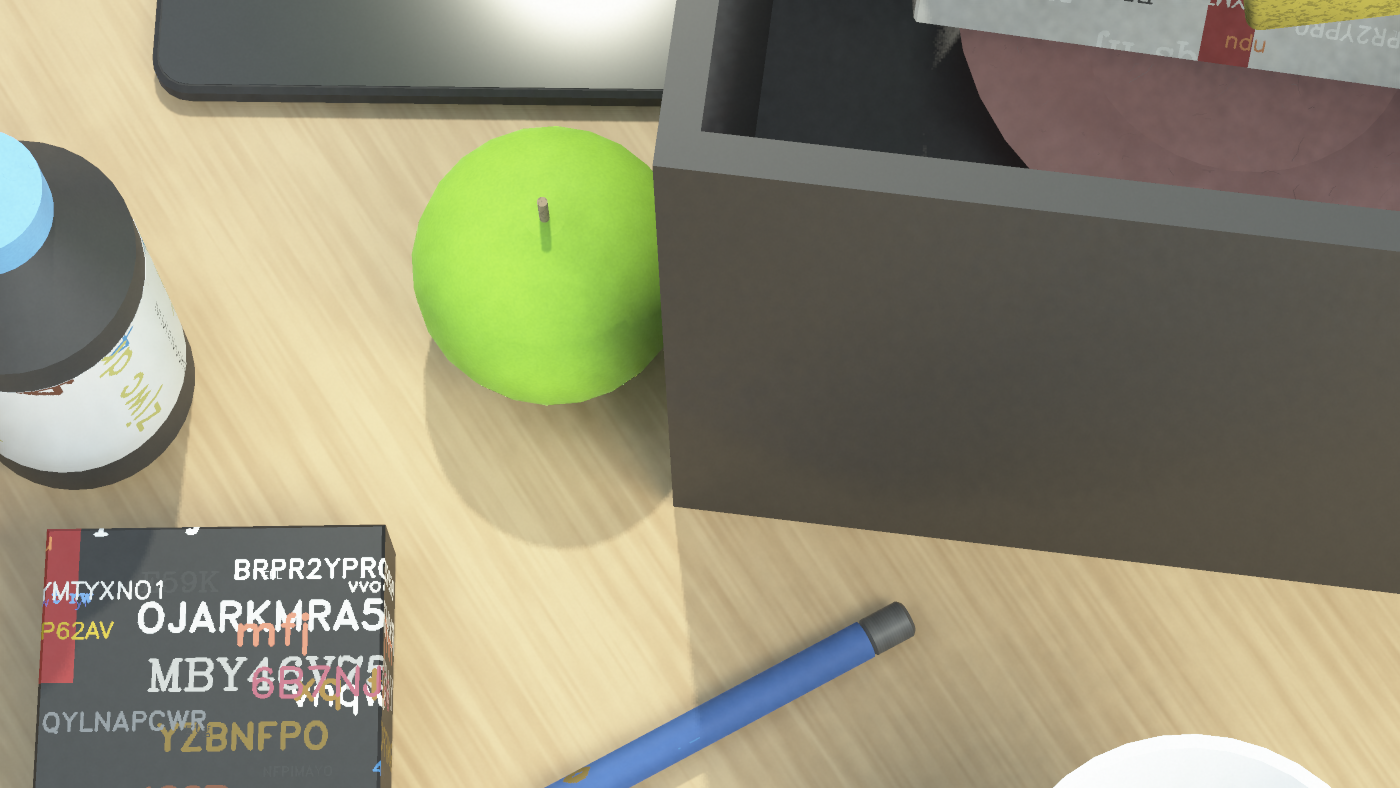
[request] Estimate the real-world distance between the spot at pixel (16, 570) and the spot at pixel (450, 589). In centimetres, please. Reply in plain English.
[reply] My estimate is 11 cm.
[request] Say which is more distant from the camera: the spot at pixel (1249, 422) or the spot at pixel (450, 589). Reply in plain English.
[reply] Looks like the spot at pixel (450, 589).
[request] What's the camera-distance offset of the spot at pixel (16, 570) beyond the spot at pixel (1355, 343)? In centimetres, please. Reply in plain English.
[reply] 17 cm more distance.
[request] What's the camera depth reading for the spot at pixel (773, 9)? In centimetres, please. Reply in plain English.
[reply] The camera is 88 cm from the spot at pixel (773, 9).
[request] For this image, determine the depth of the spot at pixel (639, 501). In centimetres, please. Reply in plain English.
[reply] Around 84 cm.
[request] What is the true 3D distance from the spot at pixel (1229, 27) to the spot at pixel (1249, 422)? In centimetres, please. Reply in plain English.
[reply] The distance is about 13 cm.
